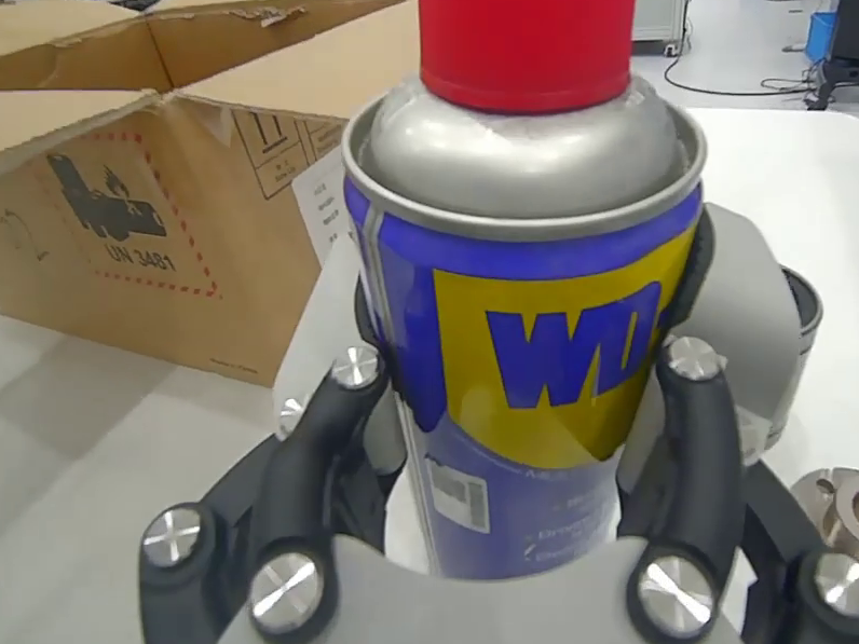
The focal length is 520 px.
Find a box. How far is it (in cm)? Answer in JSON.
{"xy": [117, 190], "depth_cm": 22.6}
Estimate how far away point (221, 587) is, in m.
0.069
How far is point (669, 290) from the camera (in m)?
0.089
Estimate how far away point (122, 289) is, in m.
0.276
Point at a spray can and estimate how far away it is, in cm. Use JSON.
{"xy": [525, 190], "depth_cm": 7.2}
